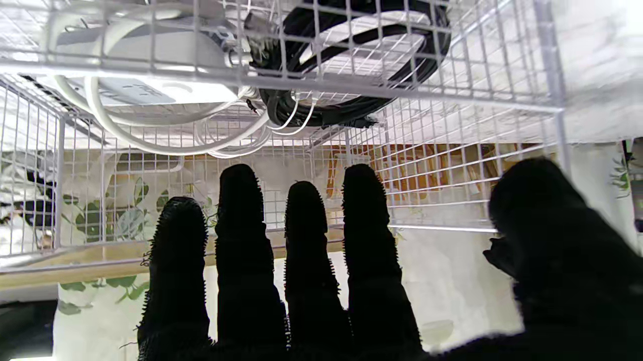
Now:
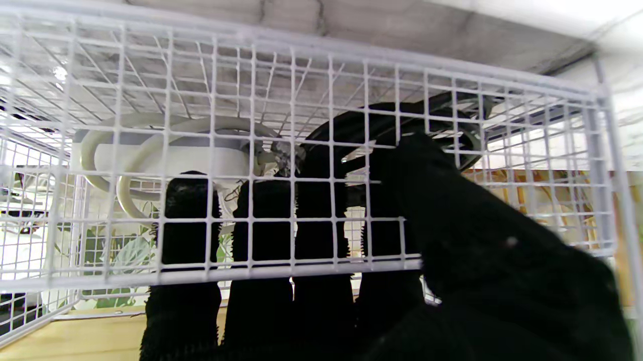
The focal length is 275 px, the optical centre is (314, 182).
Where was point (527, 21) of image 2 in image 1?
[336, 72]
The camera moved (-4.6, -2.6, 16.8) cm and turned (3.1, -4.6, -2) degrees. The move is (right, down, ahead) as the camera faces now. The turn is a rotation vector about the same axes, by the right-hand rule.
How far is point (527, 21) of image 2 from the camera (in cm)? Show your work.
In image 1: (336, 72)
Lens distortion: small
Without the rotation = (336, 72) rotated by (-3.1, 4.6, 2) degrees = (361, 89)
Disparity in x = 361 - 527 = -166 px
Pixels from centre = 361 - 314 = 47 px
Depth = (focal length * move right - pixels from centre * move ahead) / disparity = (275 * (-4.6) - 47 * 16.8) / (-166) = (-1265 - 789.6) / (-166) = -2054.6 / (-166) = 12.4 cm
